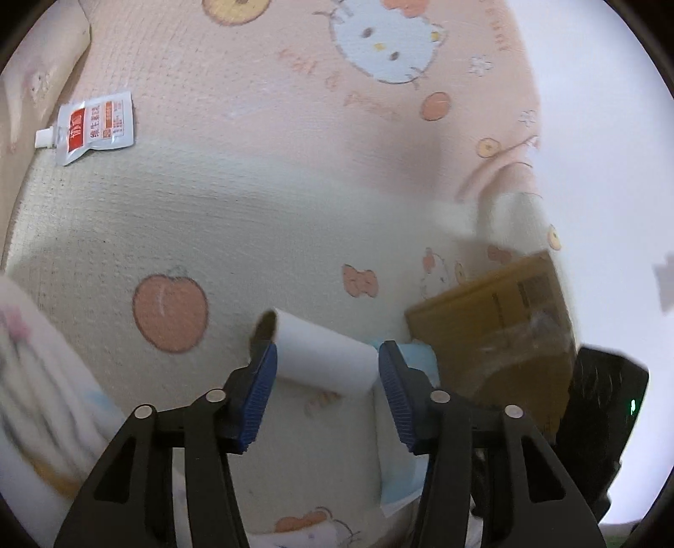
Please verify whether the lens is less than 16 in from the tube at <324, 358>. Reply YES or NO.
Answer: YES
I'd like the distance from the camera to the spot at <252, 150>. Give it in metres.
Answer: It's about 0.243 m away.
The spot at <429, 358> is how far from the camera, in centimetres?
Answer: About 23.8 cm from the camera.
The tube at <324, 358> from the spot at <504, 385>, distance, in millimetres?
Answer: roughly 199 mm
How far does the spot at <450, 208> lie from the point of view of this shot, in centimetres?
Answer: I'd say 53.8 cm.
